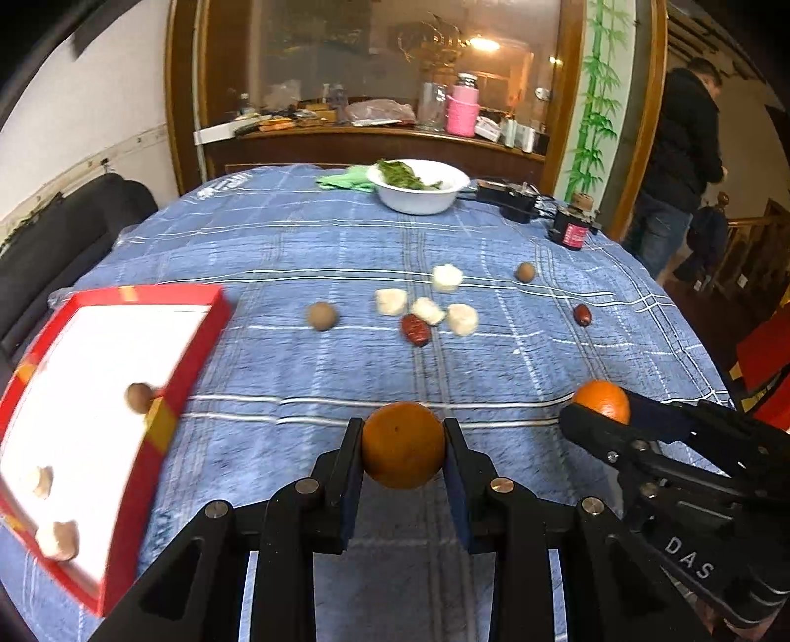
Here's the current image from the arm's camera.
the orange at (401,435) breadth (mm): 30
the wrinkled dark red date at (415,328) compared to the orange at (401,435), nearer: orange
